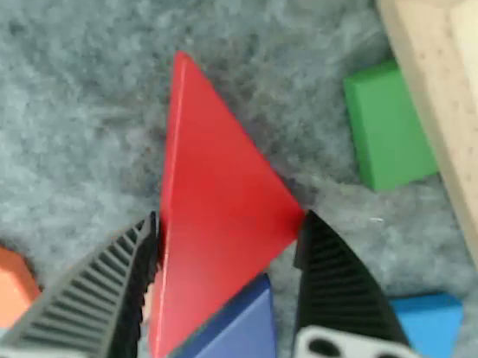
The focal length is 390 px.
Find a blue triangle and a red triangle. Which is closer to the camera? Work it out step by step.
Blue triangle: pixel (430, 317), depth ≈ 13.6 cm
Red triangle: pixel (230, 215), depth ≈ 11.1 cm
Depths: 11.1 < 13.6
Answer: red triangle
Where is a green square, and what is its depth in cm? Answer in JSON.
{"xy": [394, 152], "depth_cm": 11.0}
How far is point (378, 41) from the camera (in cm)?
10.2
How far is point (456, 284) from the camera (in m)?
0.140
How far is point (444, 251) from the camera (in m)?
0.133
